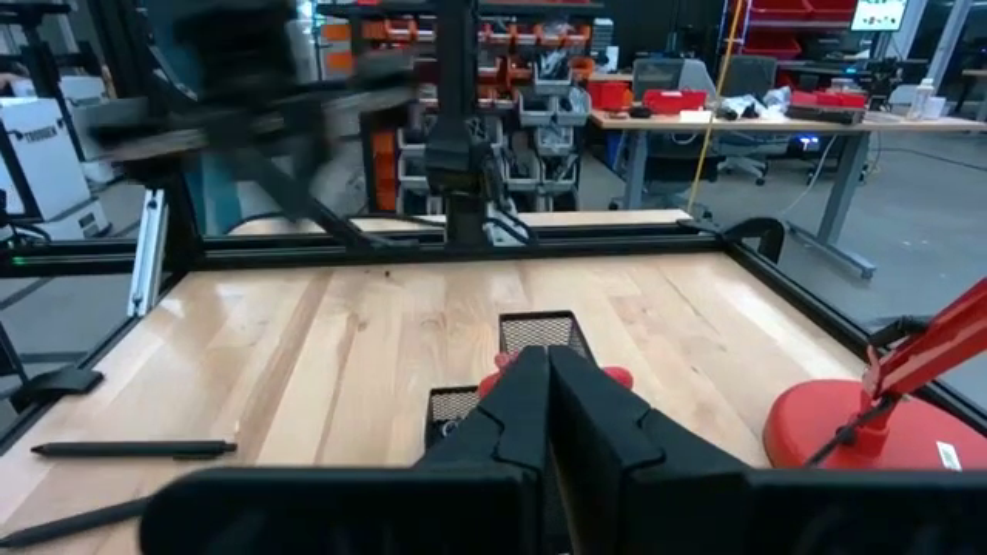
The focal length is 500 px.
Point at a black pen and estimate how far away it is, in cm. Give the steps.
Location: (73, 449)
Edges: (33, 450), (235, 450)
Apparent size = 235 - 33 = 202 px
True size ≈ 14.2 cm
Distance from the camera = focal length · true size / apparent size = 500 · 14.2 / 202 = 35.1 cm
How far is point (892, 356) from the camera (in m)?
0.30
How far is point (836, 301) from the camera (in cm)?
230.1
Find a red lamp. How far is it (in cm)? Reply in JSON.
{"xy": [844, 424], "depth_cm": 34.6}
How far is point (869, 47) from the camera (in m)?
3.72
